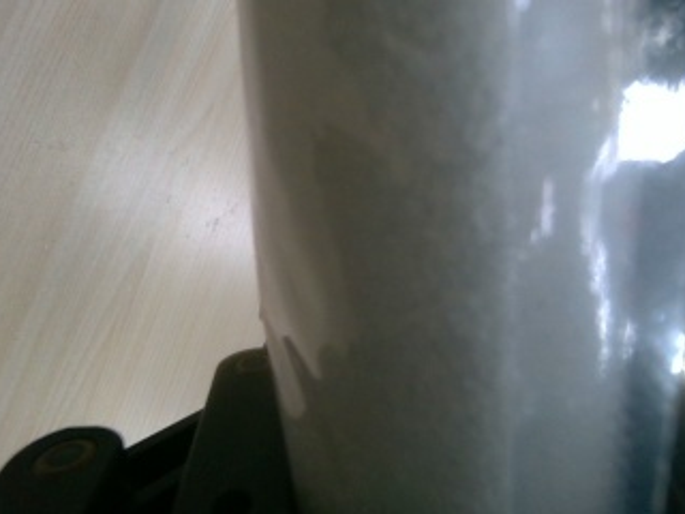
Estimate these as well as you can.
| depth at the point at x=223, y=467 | 5.9 cm. |
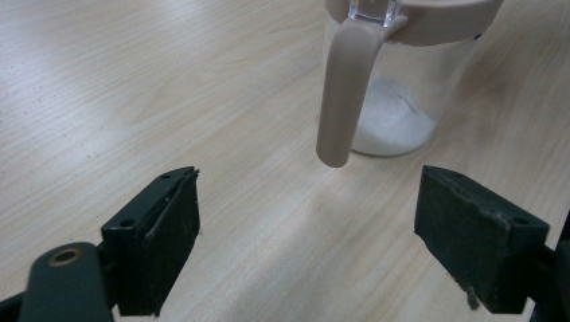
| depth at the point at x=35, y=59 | 26.4 cm. |
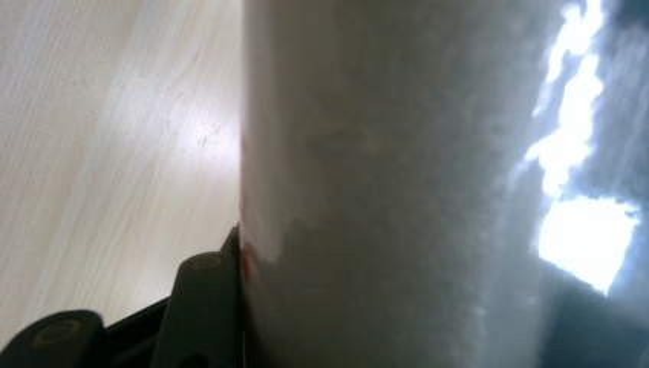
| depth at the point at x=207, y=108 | 32.5 cm. |
